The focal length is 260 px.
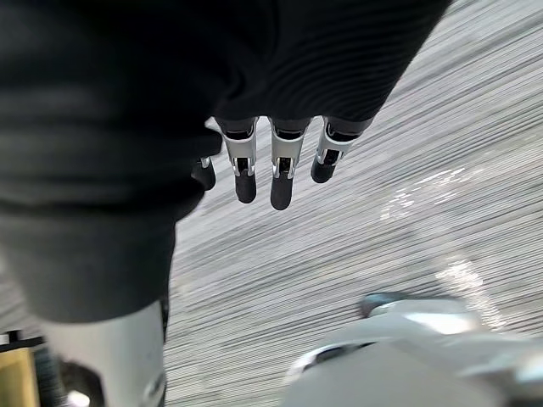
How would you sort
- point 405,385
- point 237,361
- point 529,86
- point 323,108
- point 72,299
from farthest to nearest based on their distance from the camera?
point 237,361 → point 529,86 → point 405,385 → point 323,108 → point 72,299

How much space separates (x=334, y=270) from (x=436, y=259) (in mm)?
184

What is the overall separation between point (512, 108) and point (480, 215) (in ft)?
0.636

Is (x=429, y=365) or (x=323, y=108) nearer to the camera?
(x=323, y=108)

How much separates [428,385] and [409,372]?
0.015 metres

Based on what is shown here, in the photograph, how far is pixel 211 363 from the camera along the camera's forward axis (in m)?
0.665

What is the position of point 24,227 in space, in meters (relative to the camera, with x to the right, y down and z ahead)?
(-0.040, 0.002, 0.042)

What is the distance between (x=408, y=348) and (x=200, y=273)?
0.563m

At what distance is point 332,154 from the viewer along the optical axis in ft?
0.475

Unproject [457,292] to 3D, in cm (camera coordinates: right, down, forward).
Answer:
(33.5, 13.7, 44.3)

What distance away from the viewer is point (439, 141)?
1.559 feet

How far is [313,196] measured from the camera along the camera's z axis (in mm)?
574

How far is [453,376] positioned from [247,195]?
0.216 meters

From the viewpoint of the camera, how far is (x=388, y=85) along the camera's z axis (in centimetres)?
6.9

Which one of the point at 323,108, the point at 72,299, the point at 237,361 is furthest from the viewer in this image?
the point at 237,361

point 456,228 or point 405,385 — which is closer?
point 405,385

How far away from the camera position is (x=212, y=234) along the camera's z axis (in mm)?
699

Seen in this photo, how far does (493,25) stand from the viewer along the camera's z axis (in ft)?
1.490

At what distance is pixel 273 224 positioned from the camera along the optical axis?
2.015 ft

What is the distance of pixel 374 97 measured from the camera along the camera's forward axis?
0.072 metres

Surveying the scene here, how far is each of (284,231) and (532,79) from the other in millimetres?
525

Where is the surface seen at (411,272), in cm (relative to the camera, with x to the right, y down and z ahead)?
(27.3, 11.0, 47.5)

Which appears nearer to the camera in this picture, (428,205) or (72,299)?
(72,299)
